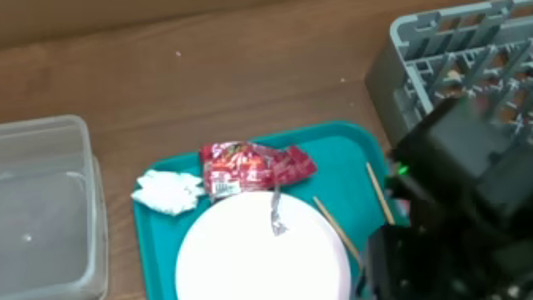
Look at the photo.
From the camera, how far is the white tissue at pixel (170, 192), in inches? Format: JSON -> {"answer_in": 23}
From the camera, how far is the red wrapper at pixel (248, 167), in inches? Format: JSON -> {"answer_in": 24}
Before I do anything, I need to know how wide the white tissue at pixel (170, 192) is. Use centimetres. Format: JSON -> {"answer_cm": 5}
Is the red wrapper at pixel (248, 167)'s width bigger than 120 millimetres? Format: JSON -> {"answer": false}
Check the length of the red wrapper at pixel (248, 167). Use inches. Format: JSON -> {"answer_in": 5}
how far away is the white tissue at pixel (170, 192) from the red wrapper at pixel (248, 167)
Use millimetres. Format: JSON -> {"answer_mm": 96}
